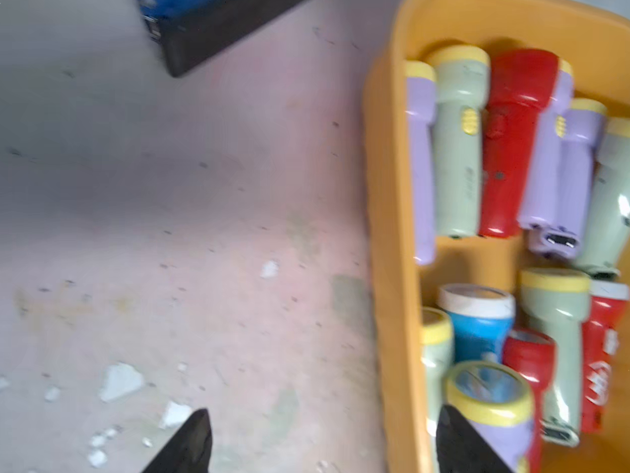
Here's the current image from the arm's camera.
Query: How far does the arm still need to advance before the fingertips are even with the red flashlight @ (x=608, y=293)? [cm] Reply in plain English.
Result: 15.1 cm along the approach axis.
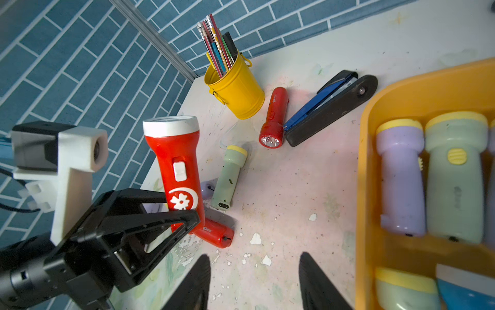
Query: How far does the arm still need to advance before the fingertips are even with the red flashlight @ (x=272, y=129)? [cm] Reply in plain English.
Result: 25.2 cm along the approach axis.
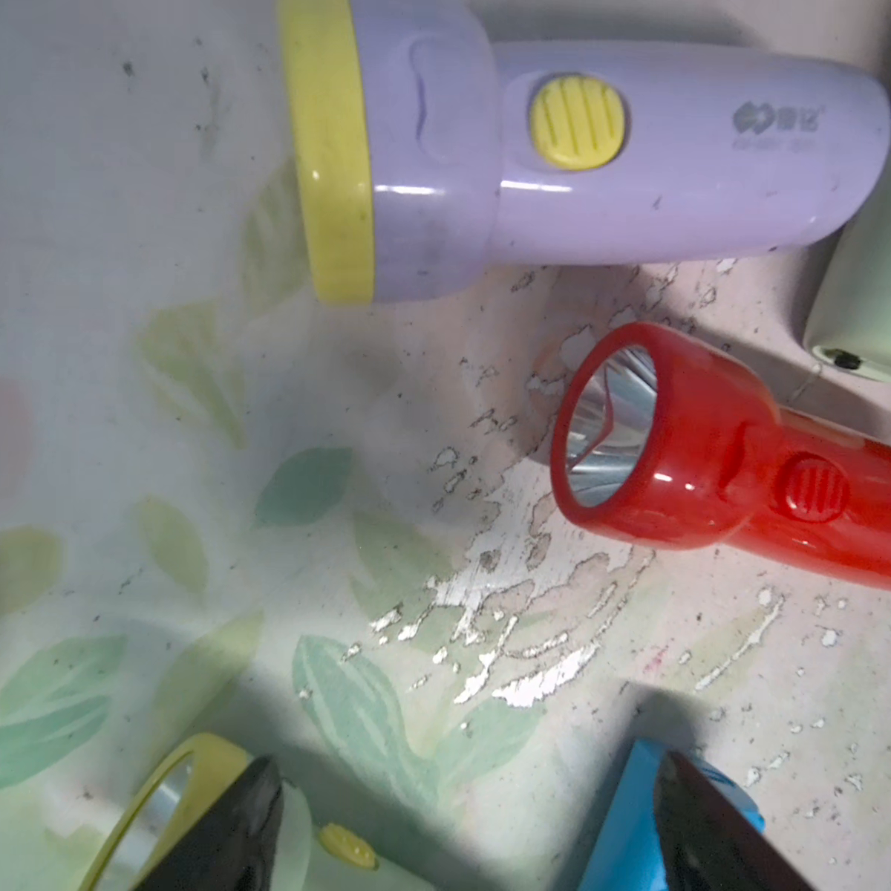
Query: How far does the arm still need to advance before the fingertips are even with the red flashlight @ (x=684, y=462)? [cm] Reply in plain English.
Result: 2.5 cm along the approach axis.
